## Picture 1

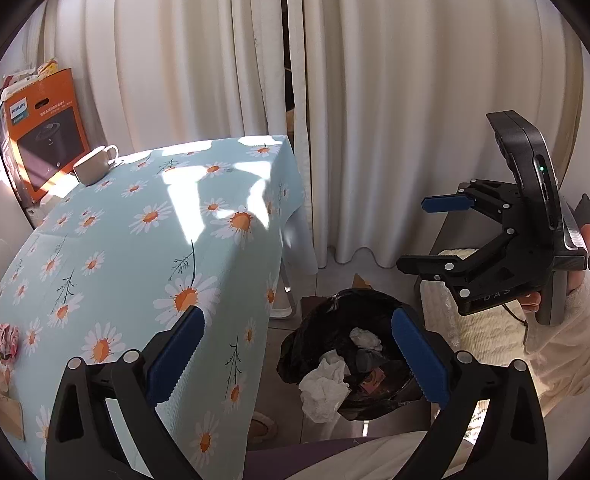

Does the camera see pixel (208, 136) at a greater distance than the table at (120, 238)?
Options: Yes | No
Yes
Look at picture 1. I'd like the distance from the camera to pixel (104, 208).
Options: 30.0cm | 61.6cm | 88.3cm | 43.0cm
30.0cm
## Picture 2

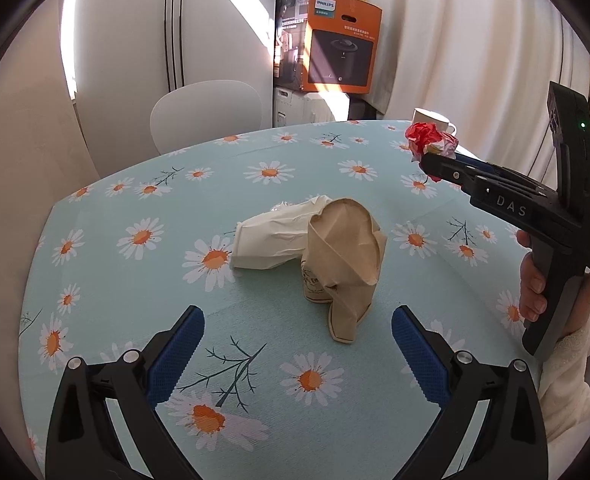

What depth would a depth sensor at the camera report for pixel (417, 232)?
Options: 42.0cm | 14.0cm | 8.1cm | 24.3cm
24.3cm
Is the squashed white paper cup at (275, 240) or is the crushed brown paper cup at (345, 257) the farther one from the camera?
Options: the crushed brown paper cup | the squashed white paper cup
the squashed white paper cup
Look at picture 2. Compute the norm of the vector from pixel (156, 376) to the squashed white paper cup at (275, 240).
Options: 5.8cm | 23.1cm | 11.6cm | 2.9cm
11.6cm
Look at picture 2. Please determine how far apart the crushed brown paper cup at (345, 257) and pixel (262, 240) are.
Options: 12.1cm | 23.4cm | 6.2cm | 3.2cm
6.2cm
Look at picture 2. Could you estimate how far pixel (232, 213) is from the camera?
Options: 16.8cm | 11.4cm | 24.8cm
24.8cm
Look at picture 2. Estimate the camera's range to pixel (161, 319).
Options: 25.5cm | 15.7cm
15.7cm
